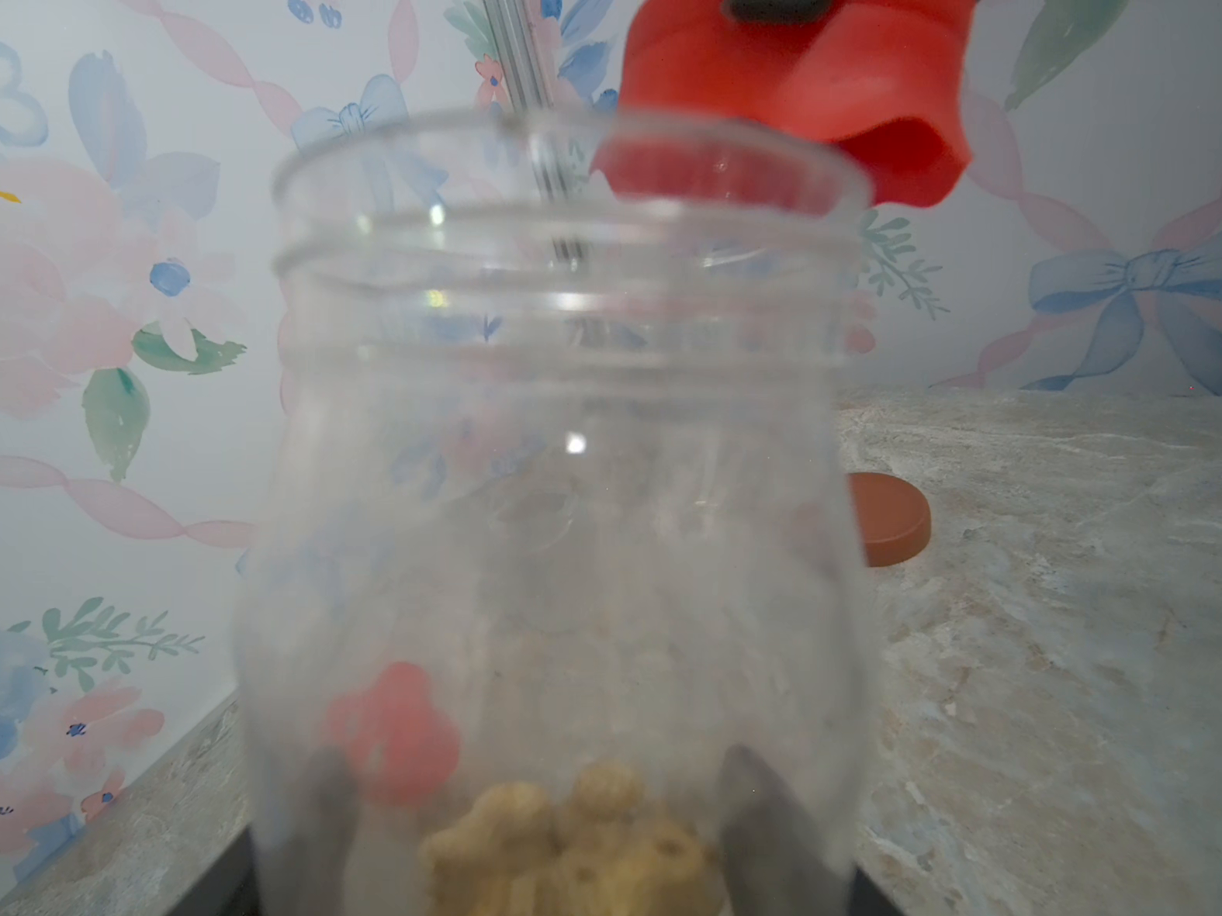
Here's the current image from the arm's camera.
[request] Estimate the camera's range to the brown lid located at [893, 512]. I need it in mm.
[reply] Roughly 382 millimeters
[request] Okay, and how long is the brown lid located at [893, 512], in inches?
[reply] Roughly 2.7 inches
